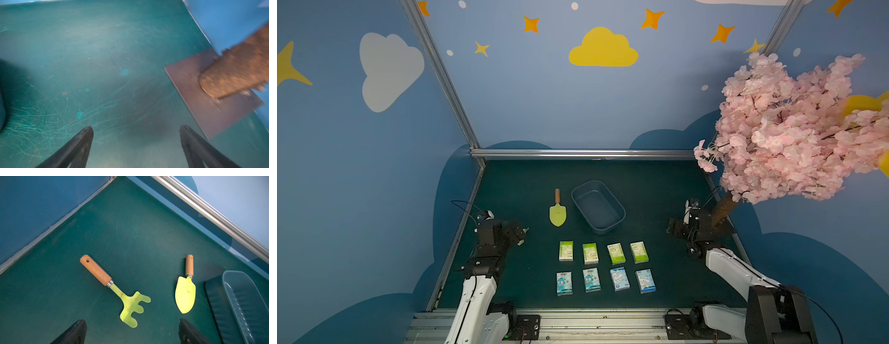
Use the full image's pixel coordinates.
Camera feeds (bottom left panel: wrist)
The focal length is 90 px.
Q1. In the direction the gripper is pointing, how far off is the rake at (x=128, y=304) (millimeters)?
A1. 95 millimetres

